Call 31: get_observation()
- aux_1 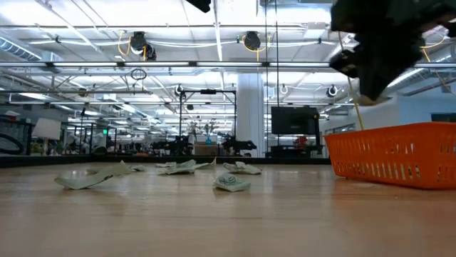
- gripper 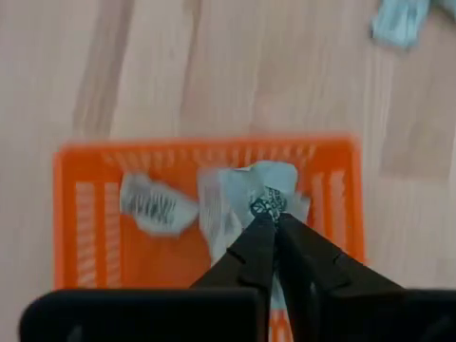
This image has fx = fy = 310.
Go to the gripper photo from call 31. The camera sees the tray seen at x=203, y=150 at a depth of 0.160 m.
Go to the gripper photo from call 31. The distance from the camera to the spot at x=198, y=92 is 0.212 m.
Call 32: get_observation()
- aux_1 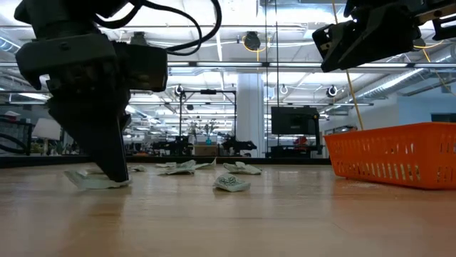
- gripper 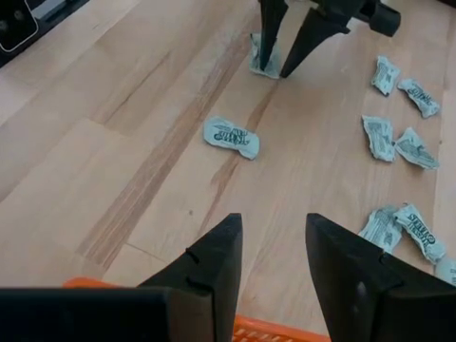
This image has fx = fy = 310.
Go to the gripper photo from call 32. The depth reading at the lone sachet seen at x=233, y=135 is 0.286 m.
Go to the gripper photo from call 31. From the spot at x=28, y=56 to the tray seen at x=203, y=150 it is 0.155 m.
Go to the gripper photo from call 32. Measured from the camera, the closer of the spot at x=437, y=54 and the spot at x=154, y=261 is the spot at x=154, y=261.
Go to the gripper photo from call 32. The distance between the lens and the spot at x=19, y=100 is 0.272 m.
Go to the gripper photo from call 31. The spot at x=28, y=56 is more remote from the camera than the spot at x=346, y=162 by 0.066 m.
